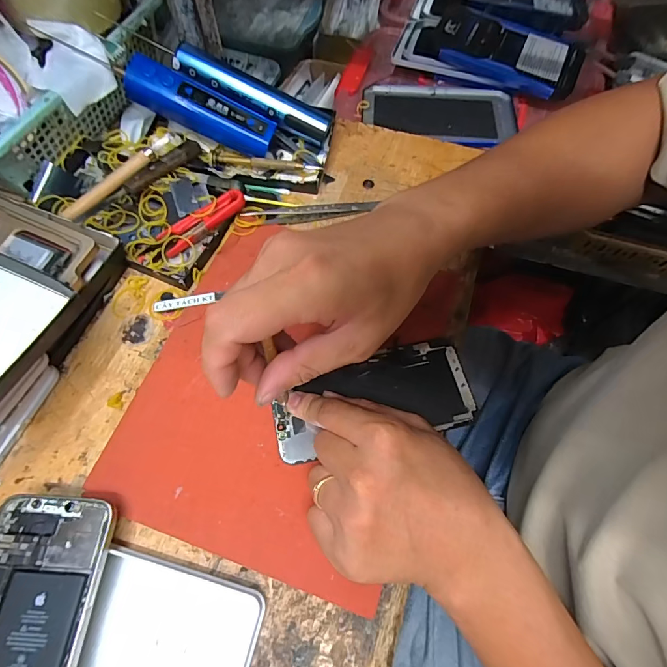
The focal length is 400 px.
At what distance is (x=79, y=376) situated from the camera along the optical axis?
0.994 ft

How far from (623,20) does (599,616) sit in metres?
0.915

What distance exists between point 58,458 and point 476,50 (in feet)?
1.899

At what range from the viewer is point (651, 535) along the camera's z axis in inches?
9.97

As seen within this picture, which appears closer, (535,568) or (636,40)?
(535,568)

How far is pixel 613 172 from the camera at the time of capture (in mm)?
278

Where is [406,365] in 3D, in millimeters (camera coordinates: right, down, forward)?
(55, 24, 304)

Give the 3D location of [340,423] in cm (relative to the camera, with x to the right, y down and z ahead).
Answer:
(0.4, 5.3, 23.8)

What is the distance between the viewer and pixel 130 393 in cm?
29.8

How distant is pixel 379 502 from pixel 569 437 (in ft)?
0.624

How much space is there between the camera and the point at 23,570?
0.228m

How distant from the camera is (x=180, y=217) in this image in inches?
13.61

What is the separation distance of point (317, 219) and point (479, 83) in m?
0.294

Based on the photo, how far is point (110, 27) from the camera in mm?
374

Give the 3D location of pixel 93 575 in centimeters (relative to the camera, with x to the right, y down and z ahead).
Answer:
(-13.8, 13.9, 23.1)

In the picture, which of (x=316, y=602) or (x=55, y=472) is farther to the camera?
(x=55, y=472)

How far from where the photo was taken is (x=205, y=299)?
326 millimetres

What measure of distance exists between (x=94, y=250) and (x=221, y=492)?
7.85 inches

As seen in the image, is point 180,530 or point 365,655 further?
point 180,530

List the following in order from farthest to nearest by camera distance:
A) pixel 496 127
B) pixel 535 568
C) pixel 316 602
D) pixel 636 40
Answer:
1. pixel 636 40
2. pixel 496 127
3. pixel 316 602
4. pixel 535 568

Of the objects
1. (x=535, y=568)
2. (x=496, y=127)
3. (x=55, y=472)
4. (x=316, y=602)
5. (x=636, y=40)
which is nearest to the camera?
(x=535, y=568)

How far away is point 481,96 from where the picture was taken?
1.574 feet

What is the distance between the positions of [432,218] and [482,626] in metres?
0.223
